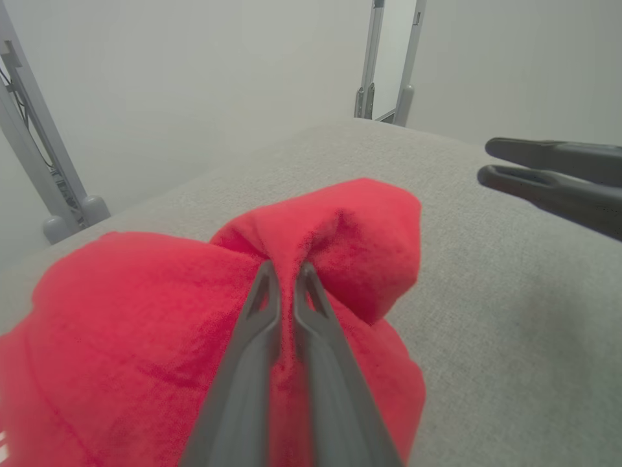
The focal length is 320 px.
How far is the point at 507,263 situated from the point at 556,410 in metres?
0.125

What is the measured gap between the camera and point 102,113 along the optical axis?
49.6 centimetres

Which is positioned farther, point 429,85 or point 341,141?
point 429,85

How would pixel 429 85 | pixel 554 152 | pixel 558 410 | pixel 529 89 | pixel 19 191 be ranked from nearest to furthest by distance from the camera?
pixel 554 152, pixel 558 410, pixel 19 191, pixel 529 89, pixel 429 85

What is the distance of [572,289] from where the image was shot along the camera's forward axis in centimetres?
26.4

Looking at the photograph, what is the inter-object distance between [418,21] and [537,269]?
951mm

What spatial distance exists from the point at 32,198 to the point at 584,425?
26.61 inches

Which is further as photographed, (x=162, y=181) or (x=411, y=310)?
(x=162, y=181)

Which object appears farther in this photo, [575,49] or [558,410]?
[575,49]

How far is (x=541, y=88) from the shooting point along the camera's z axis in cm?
85.0

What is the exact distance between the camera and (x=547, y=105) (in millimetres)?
863

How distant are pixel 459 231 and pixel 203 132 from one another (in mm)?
565

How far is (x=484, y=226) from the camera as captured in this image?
32.7cm

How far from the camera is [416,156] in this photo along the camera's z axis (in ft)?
1.506

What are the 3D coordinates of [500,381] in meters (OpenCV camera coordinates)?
(0.116, 0.090, 0.202)

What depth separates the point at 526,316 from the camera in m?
0.242

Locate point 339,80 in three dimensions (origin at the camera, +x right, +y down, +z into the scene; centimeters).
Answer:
(8.7, -48.7, 100.0)

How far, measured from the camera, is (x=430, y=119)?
1.083 m

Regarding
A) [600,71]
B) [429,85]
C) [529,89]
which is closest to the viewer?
[600,71]

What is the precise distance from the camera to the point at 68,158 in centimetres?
48.5

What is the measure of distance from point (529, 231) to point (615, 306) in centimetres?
9.4

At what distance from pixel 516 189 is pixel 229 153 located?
2.335 ft

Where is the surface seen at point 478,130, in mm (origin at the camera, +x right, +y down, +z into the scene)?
(518, -323, 1007)
